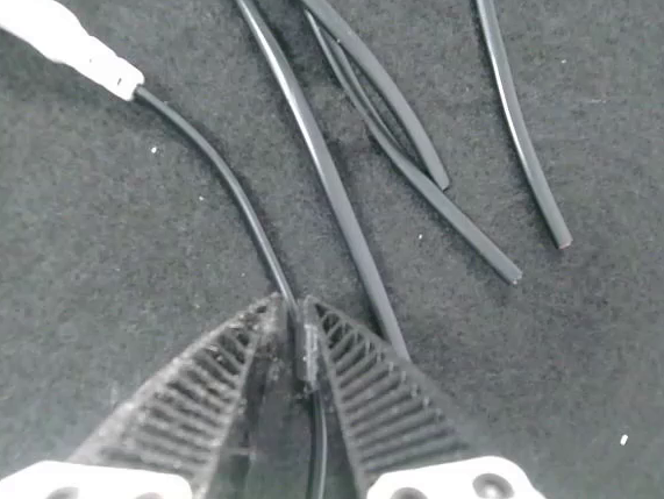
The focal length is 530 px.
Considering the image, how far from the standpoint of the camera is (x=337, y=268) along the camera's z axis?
0.135 metres

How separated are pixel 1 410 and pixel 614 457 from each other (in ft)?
0.511

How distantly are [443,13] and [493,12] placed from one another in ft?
0.046

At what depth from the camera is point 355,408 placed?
3.69 inches

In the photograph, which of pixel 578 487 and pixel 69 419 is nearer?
pixel 69 419

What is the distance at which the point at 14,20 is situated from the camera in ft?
0.373

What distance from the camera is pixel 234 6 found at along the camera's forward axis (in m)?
0.132

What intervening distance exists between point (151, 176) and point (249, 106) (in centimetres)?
3.0

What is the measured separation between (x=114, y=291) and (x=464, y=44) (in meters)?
0.110

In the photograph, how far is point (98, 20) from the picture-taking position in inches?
5.01

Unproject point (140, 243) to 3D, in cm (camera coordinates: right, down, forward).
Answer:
(-4.6, -0.1, 12.7)

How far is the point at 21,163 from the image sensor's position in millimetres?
124

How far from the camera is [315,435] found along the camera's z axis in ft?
0.418

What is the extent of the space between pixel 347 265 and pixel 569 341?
64 millimetres

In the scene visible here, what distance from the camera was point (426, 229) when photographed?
139mm

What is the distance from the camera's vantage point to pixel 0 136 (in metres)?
0.123

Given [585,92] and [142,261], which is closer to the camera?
[142,261]

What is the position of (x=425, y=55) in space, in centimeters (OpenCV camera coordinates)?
(2.5, -5.2, 14.1)

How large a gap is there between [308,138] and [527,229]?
64 millimetres

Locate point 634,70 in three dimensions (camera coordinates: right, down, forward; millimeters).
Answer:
(86, -51, 151)
